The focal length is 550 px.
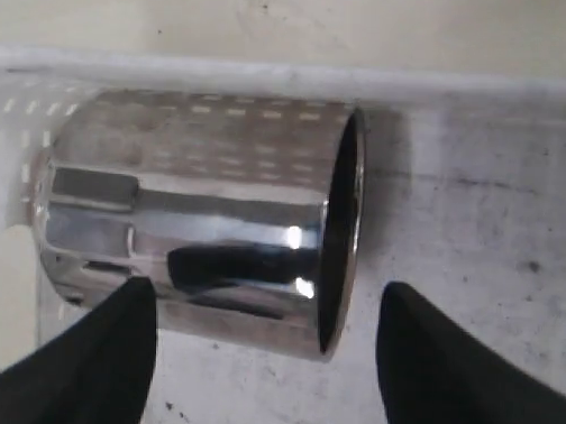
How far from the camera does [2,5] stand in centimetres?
20.3

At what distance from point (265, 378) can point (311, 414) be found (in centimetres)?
2.0

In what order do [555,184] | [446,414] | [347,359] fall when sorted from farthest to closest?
[347,359], [555,184], [446,414]

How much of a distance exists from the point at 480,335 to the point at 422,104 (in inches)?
2.91

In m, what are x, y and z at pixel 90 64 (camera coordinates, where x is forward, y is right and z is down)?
(0.198, -0.071, -0.054)

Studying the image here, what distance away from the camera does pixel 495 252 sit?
173 millimetres

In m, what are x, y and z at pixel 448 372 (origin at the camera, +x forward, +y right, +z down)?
(0.085, 0.024, 0.024)

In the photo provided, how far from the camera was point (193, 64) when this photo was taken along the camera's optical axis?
7.36 inches

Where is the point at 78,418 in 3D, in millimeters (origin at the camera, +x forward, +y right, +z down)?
(73, -27, 27)

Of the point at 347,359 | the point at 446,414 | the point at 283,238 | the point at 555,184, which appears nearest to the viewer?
the point at 446,414

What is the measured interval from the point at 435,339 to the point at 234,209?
0.055 m

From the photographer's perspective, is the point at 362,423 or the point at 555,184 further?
the point at 362,423

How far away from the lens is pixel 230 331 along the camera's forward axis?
5.69 inches

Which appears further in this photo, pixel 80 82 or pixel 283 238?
pixel 80 82

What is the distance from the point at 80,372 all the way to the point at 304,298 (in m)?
0.063

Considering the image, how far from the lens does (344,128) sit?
0.135 metres

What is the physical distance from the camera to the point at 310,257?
126mm

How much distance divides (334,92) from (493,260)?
0.232 feet

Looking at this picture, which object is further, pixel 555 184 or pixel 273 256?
pixel 555 184

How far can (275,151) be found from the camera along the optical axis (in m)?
0.132

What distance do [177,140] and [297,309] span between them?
5.1 centimetres

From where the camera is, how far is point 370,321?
0.612ft

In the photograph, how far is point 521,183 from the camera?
0.167m
